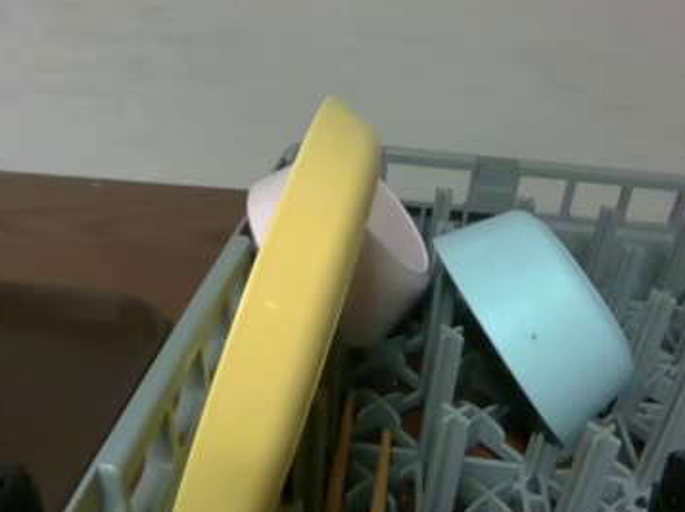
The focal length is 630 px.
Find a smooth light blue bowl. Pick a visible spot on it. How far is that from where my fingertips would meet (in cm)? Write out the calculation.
Where the fingertips would meet: pixel (334, 511), depth: about 9.5 cm
Smooth light blue bowl: pixel (530, 296), depth: about 26.4 cm
Forward = object depth - fingertip depth = 26.4 - 9.5 = 16.9 cm
Right of the fingertips: about 8.3 cm
Down from the fingertips: about -2.9 cm
Distance = sqrt(forward^2 + right^2 + down^2) = sqrt(16.9^2 + 8.3^2 + (-2.9)^2) = 19.1 cm
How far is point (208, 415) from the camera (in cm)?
14.0
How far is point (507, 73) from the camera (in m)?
0.54
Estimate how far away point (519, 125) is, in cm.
56.7
